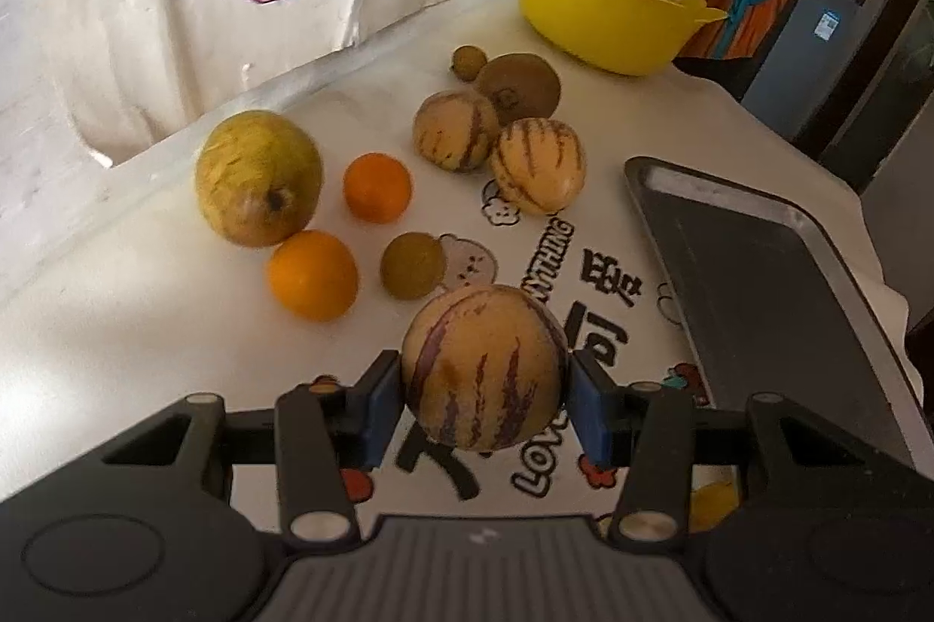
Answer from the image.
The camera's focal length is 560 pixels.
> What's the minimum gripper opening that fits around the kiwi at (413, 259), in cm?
3
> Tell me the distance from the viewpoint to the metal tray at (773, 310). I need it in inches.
13
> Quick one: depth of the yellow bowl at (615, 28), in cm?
46
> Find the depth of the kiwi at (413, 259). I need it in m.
0.23
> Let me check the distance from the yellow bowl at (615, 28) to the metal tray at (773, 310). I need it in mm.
278
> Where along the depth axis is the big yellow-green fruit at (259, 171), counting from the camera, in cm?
19
